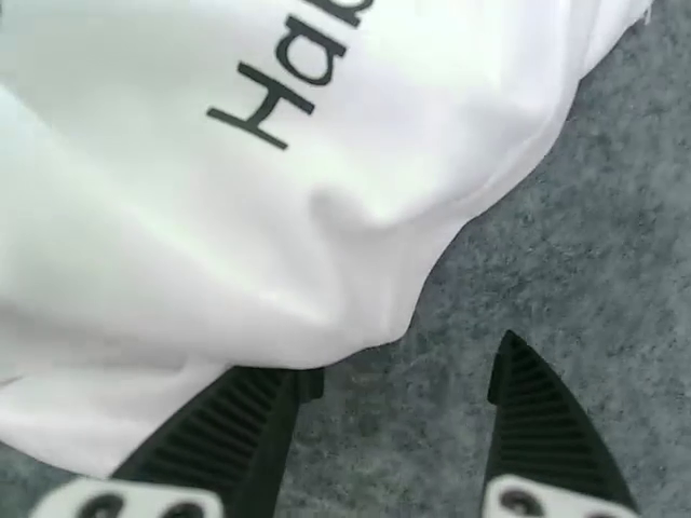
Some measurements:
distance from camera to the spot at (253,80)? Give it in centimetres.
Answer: It's about 9.5 cm away.
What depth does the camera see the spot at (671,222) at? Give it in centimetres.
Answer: Its depth is about 15.7 cm.
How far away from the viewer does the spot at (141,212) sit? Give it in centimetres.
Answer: The camera is 9.4 cm from the spot at (141,212).
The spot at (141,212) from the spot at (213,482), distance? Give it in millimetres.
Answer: ~51 mm
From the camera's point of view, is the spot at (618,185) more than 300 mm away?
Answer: no
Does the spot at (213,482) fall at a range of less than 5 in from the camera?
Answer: yes
